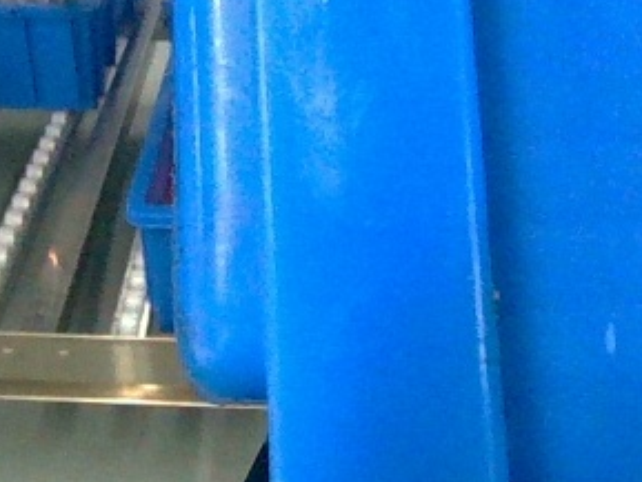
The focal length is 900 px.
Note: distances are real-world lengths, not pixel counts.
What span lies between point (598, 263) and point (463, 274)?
162mm

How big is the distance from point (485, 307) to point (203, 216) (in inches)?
0.87

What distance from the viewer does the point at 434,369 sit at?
0.210 ft

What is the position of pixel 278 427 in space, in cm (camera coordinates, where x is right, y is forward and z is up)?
(-0.3, 6.3, -1.3)

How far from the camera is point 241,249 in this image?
0.068 meters

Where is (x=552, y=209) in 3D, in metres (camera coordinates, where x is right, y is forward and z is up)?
(0.057, 0.224, 0.008)

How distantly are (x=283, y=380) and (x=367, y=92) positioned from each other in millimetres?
22

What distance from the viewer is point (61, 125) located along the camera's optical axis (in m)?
1.386

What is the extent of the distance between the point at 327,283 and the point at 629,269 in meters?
0.169

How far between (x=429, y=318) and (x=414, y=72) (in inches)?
0.73

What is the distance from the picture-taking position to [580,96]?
21.0 cm

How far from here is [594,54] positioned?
218 mm

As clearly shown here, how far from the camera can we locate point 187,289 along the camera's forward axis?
7.0cm

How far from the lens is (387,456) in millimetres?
64

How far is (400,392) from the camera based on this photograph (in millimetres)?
64

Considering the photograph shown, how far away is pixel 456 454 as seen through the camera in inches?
2.53

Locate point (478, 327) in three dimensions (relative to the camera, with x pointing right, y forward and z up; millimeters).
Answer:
(11, 64, -6)
